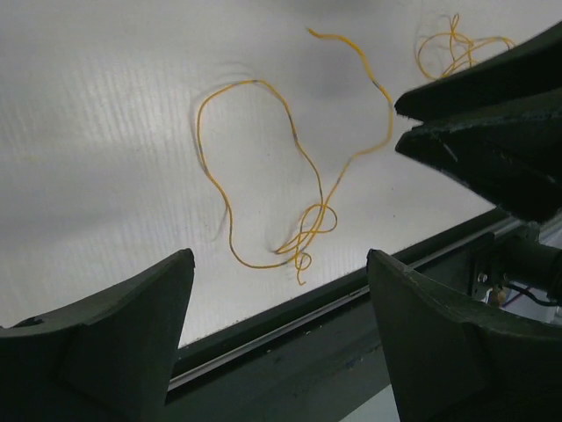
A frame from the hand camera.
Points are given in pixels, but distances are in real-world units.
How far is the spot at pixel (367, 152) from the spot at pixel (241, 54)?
13.7 cm
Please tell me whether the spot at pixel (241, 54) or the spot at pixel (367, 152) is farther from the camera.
It's the spot at pixel (367, 152).
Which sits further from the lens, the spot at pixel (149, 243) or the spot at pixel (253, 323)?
the spot at pixel (253, 323)
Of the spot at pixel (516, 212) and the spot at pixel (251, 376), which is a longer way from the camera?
The spot at pixel (251, 376) is further away.
